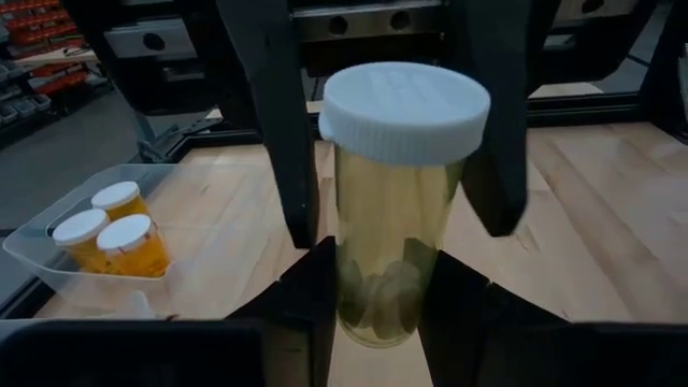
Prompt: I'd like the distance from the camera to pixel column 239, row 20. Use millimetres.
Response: Roughly 85 millimetres.

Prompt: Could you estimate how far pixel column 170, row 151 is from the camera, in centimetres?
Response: The depth is 55.7 centimetres.

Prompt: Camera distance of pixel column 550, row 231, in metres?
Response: About 0.349 metres.

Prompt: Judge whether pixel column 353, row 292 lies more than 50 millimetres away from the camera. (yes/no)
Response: yes

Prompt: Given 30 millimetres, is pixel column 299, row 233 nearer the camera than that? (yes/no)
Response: no

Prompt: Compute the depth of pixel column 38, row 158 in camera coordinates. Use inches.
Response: 108.1 inches, roughly.

